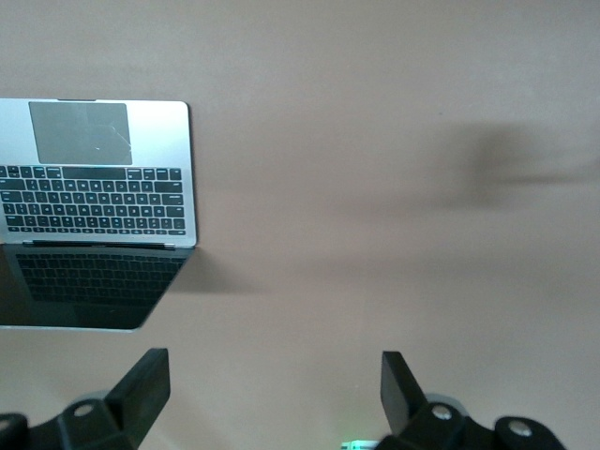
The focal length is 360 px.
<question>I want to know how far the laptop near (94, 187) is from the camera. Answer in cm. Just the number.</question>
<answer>53.0</answer>
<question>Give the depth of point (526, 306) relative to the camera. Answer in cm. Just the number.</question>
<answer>58.6</answer>
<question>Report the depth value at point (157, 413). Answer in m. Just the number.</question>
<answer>0.138</answer>
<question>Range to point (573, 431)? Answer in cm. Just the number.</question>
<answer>65.4</answer>
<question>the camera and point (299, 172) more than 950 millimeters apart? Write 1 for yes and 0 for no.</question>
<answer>0</answer>
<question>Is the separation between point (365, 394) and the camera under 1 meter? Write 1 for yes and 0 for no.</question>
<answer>1</answer>
